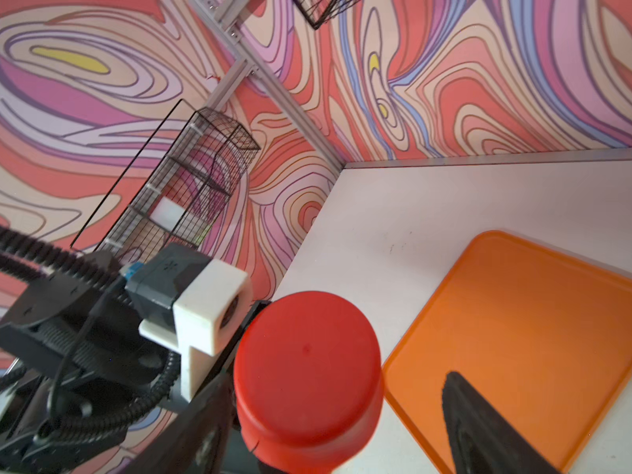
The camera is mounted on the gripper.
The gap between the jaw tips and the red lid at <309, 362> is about 2 cm.
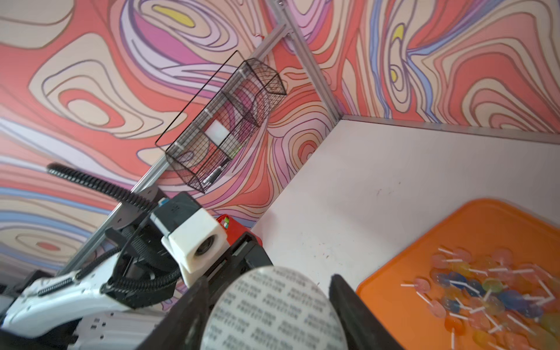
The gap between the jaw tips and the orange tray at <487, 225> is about 45 cm.
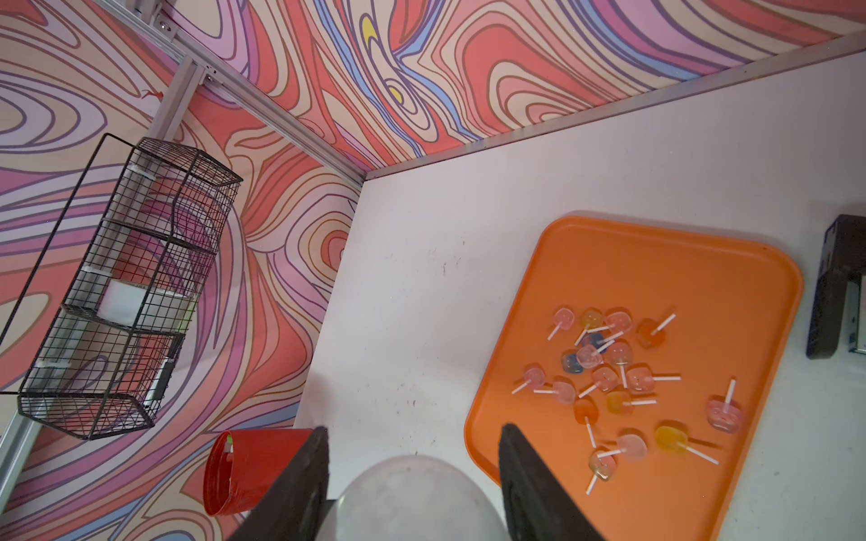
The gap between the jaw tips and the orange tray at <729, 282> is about 35 cm.
